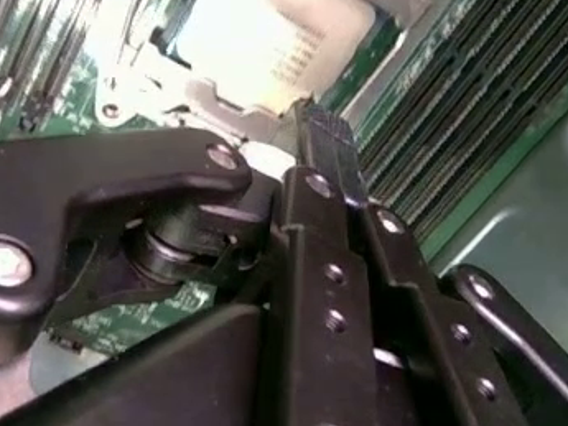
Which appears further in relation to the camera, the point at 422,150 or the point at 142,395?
the point at 422,150

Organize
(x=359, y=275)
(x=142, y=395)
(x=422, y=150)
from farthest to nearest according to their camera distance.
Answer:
(x=422, y=150) > (x=359, y=275) > (x=142, y=395)

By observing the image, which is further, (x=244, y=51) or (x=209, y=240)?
(x=244, y=51)

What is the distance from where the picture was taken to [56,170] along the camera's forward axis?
89 mm

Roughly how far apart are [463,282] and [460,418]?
4.4 cm

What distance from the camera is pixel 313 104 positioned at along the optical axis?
163 mm

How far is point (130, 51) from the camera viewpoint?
0.18 m

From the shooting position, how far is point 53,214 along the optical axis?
0.268ft

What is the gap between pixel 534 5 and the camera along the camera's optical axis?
0.18 m

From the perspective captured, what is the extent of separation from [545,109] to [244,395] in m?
0.16

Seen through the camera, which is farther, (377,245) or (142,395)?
(377,245)

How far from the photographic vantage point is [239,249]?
11.6 cm

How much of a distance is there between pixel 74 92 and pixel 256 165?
0.08 m

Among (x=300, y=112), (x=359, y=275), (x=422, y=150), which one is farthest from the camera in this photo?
(x=422, y=150)

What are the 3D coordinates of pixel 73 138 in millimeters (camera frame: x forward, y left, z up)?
(98, 32, 11)

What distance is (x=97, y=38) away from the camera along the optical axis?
17.7cm

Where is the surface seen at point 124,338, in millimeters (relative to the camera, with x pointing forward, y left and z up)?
(243, 60, -47)

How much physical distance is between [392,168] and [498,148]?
33 millimetres

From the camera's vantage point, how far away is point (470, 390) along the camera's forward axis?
8.6 centimetres

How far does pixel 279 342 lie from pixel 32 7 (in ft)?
0.43

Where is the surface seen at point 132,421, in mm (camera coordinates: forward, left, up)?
(65, 15, -21)

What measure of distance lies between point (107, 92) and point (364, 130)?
0.253ft

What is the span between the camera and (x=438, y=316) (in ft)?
0.33
